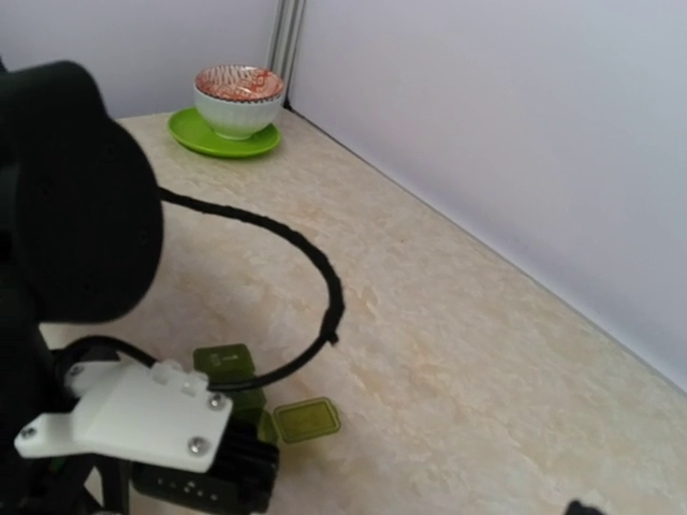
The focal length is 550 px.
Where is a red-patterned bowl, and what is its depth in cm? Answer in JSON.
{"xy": [230, 83], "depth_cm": 74.2}
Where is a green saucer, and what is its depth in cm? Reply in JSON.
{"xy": [189, 129], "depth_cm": 71.5}
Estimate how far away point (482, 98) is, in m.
0.641
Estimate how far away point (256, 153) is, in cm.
69.0
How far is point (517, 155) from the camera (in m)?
0.625
